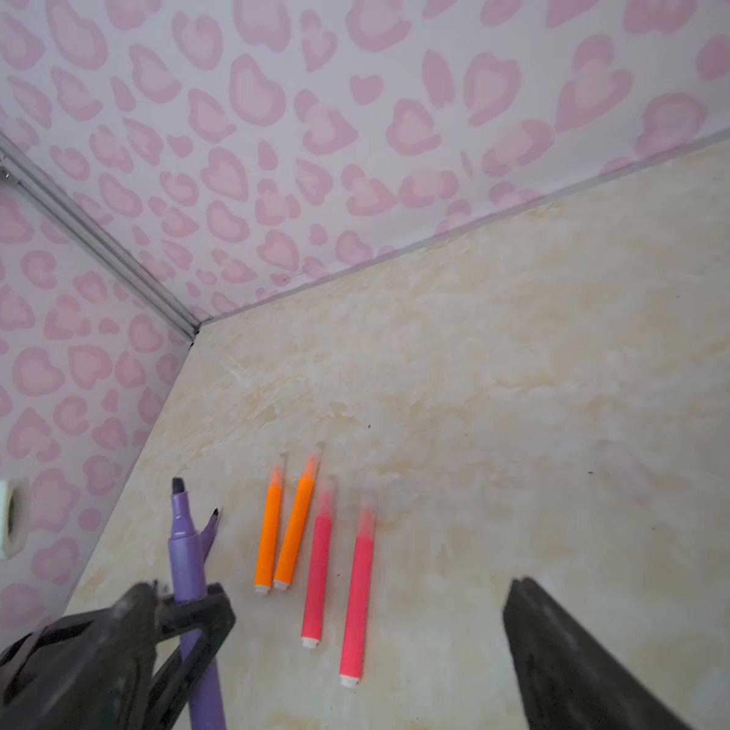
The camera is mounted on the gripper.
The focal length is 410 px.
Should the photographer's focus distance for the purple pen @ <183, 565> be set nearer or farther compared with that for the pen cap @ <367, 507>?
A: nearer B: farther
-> A
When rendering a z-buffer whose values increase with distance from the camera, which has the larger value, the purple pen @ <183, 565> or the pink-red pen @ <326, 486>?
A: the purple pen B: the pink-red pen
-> B
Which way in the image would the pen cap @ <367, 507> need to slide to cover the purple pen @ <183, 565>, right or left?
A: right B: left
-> B
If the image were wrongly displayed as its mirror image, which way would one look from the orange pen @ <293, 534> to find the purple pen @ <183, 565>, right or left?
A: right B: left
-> A
